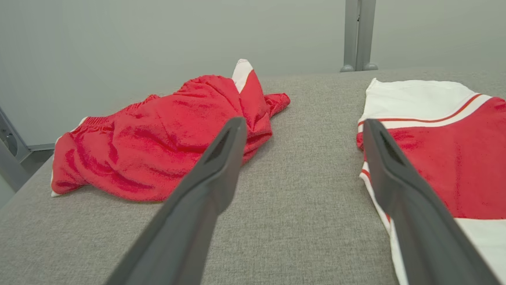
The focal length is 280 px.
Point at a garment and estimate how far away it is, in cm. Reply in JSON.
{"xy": [131, 151], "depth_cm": 26.0}
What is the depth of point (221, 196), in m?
0.083
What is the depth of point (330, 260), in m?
0.195
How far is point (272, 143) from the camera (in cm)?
29.8
